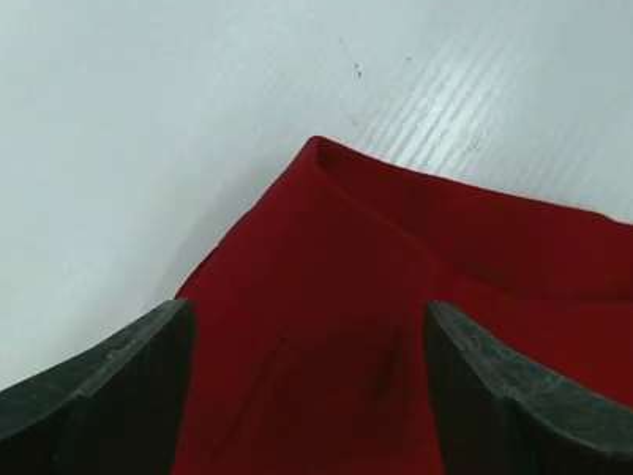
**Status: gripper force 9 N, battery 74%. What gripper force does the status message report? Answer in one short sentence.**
The reported gripper force is 9 N.

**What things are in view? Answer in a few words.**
Red cloth, white surface, black gripper fingers.

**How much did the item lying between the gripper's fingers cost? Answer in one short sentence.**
I can't tell its price from the photo.

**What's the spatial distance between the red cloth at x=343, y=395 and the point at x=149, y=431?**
Estimated: 78 millimeters.

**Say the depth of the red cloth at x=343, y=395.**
Approximately 182 millimeters.

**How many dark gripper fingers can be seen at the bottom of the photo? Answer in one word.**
Two

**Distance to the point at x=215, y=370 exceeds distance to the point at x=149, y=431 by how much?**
That's about 61 millimeters.

